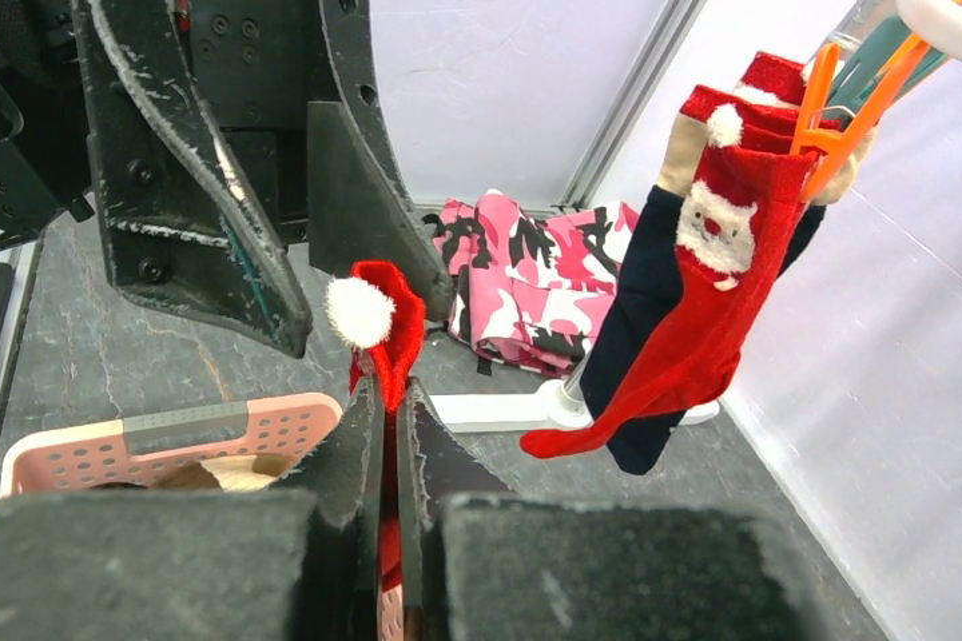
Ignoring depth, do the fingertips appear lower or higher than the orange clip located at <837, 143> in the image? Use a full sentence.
In the image, the fingertips appear lower than the orange clip located at <837, 143>.
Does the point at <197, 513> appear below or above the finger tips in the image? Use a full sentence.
In the image, the point at <197, 513> is below the finger tips.
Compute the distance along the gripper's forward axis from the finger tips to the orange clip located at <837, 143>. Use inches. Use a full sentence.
The axial distance from the jaws to the orange clip located at <837, 143> is 4.4 inches.
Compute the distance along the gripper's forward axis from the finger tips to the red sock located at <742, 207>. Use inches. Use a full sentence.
The axial distance from the jaws to the red sock located at <742, 207> is 4.7 inches.
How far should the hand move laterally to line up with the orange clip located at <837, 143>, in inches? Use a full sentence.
The left/right gap between the gripper fingers and the orange clip located at <837, 143> measures 6.7 inches to the right.
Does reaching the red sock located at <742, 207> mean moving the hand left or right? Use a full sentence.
Relative to my fingers, the red sock located at <742, 207> is on my right.
